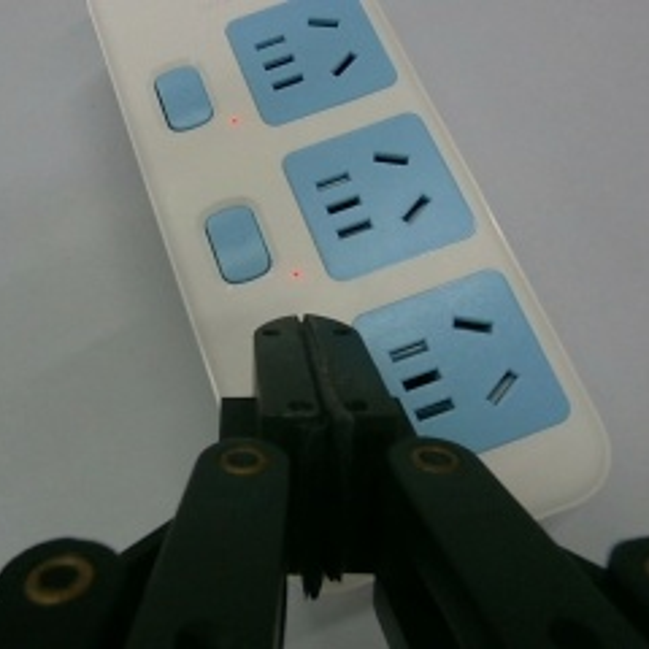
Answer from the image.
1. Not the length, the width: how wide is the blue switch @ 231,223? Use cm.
Somewhere near 1.1 cm.
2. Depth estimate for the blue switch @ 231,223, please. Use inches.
Depth: 5.2 in.
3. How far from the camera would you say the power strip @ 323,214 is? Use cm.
That's 13.1 cm.
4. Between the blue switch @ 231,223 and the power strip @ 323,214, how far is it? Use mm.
The distance is about 21 mm.
